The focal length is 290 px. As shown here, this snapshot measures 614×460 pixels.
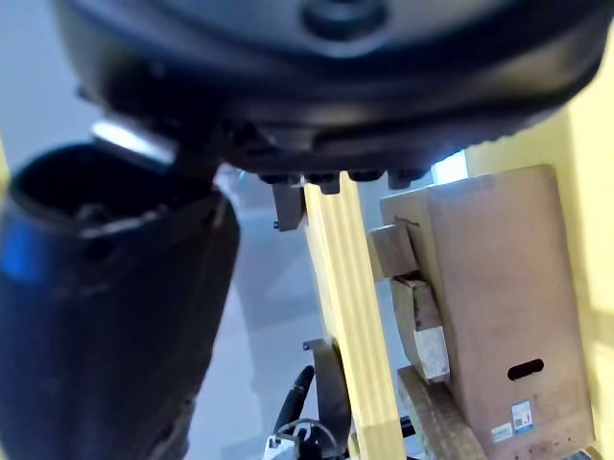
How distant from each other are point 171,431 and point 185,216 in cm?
4.7

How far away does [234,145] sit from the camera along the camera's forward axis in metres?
0.059

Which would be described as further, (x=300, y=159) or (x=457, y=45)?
(x=300, y=159)

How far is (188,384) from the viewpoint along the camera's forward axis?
0.063 meters

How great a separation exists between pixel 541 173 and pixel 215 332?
26.80 inches

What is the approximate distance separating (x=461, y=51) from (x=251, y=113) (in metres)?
0.035

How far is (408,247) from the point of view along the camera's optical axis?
571mm

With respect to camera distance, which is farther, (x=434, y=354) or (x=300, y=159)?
(x=434, y=354)

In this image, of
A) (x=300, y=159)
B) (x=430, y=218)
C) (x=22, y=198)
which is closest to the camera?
(x=22, y=198)

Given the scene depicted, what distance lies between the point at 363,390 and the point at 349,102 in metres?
0.353

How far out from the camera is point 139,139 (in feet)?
0.168

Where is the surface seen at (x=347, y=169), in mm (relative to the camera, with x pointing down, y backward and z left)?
(-18, -76, -9)

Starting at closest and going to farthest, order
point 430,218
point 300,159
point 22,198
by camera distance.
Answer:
point 22,198
point 300,159
point 430,218

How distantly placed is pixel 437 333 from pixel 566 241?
33.0 centimetres

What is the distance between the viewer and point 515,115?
0.053 metres

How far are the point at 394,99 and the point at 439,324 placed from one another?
55.9 centimetres

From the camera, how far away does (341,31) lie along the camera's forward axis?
0.043 m

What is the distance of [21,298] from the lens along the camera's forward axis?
0.037 meters

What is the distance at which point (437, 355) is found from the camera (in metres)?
0.528

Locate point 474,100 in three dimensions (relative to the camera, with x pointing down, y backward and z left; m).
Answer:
(-0.023, -0.050, -0.028)

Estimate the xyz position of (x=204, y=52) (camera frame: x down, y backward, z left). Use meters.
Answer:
(-0.028, -0.043, 0.016)

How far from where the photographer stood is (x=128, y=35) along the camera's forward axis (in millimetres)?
43
